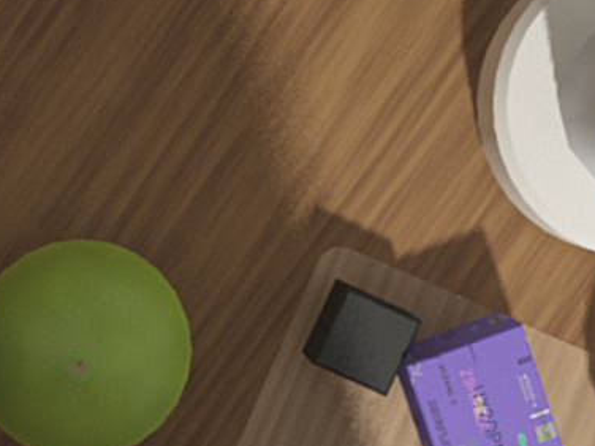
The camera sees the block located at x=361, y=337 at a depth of 63.1 cm.
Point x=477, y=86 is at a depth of 66.0 cm.
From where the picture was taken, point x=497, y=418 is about 63.4 cm away.
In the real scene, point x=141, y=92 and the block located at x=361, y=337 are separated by 12.1 cm, point to point.
